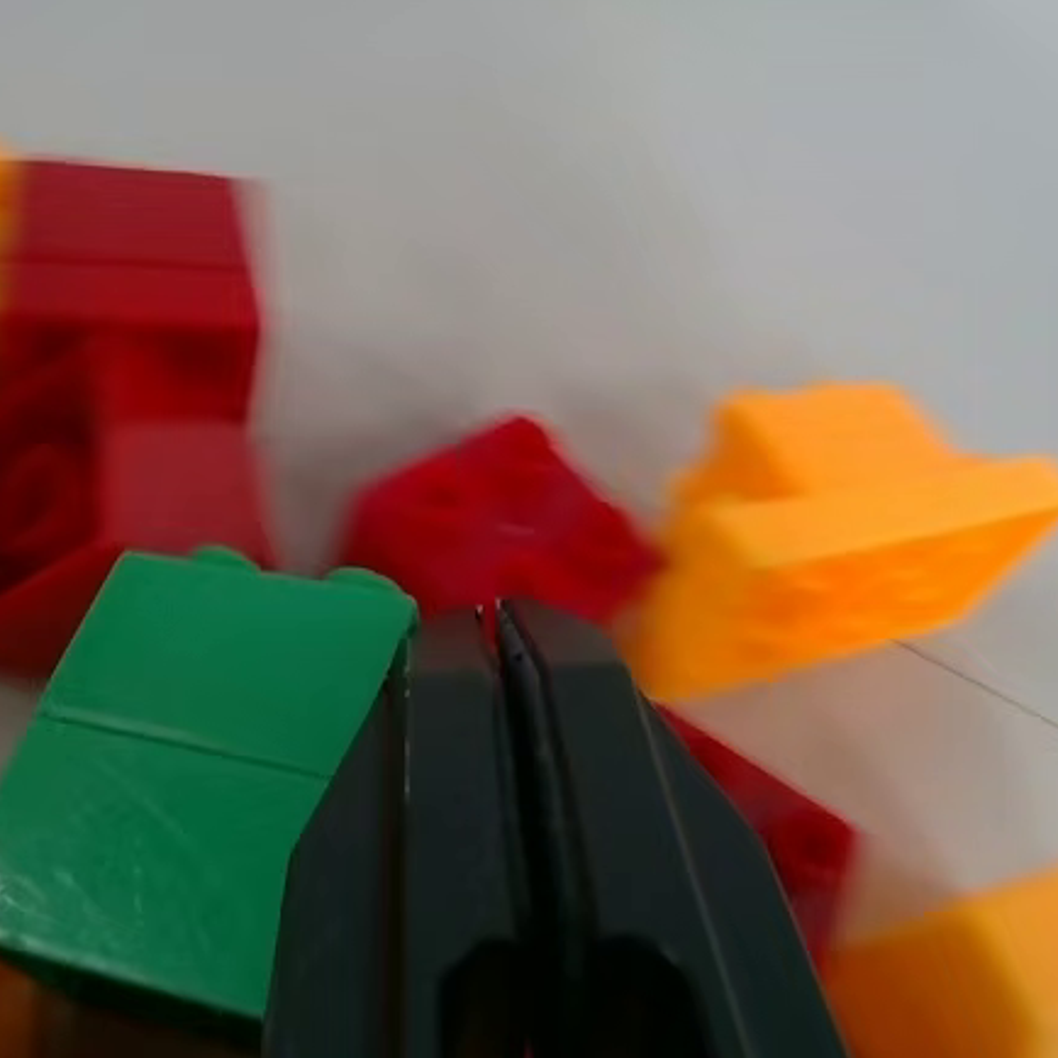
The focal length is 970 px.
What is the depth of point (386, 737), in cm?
7.0
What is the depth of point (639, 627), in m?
0.140
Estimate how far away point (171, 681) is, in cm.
9.4
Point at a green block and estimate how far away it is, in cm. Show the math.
Pixel: (123, 864)
Opposite edges: (82, 996), (250, 565)
Apparent span = sqrt((250 - 82)**2 + (996 - 565)**2) = 463 px
Physical span ~ 4.3 cm
Distance from the camera = focal length * physical span / apparent span = 970 * 4.3 / 463 = 9.0 cm
